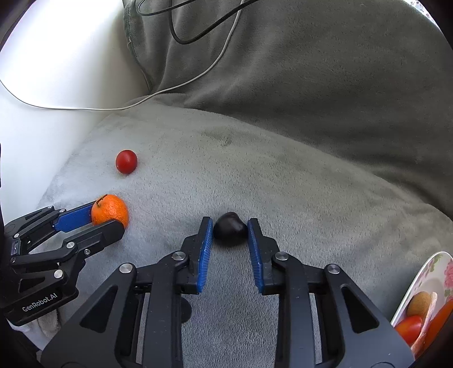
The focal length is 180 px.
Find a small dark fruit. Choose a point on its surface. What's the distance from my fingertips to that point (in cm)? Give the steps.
Where the fingertips would meet: at (228, 226), depth ≈ 12.9 cm
Small dark fruit: at (229, 228), depth ≈ 11.5 cm
Forward = object depth - fingertip depth = 11.5 - 12.9 = -1.4 cm
Right of the fingertips ≈ 0.0 cm
Down from the fingertips ≈ -0.3 cm
Straight-line distance = √(forward² + right² + down²) = √((-1.4)² + 0.0² + (-0.3)²) = 1.4 cm
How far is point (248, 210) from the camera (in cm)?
13.4
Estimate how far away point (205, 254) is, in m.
0.086
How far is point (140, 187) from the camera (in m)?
0.155
